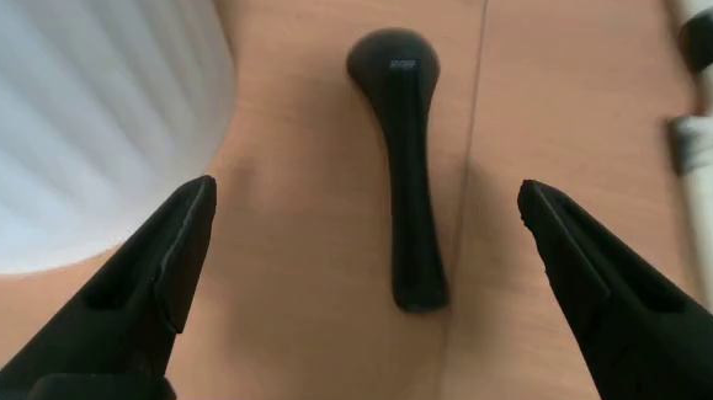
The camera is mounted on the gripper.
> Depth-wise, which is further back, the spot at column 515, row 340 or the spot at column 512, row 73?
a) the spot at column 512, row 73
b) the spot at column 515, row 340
a
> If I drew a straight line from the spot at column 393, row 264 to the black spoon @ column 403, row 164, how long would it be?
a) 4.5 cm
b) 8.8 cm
a
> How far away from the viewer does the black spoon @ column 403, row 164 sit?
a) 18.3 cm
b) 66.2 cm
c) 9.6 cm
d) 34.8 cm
a
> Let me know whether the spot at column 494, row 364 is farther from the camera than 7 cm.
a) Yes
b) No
a
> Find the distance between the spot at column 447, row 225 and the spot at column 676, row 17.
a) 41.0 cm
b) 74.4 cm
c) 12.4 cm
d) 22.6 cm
d
